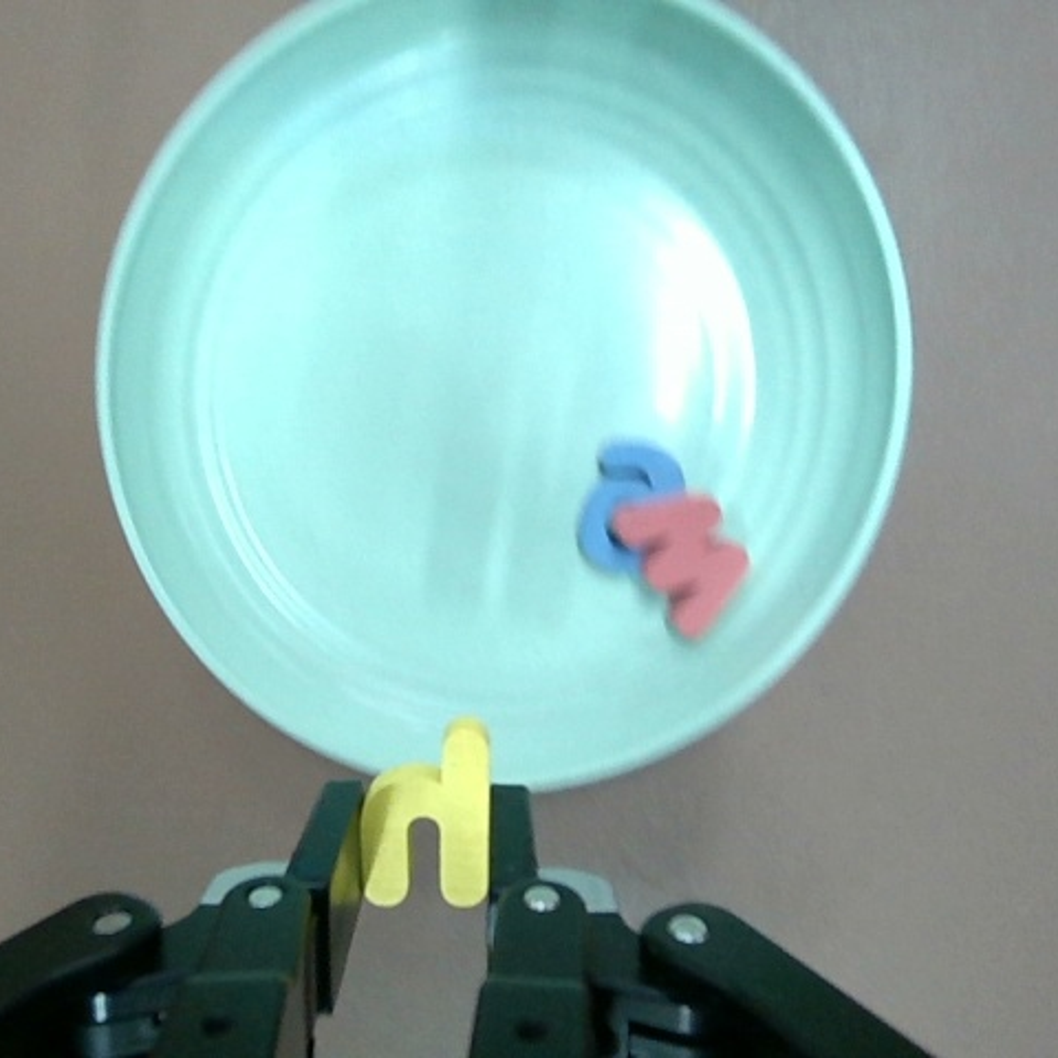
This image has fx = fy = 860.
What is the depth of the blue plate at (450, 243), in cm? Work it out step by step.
True span ≈ 19.7 cm
Opposite edges: (100, 394), (909, 394)
Apparent span = 909 - 100 = 809 px
Distance = focal length · true span / apparent span = 860 · 19.7 / 809 = 20.9 cm
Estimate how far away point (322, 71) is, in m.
0.217
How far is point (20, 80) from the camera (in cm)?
25.5
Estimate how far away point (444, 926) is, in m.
0.241
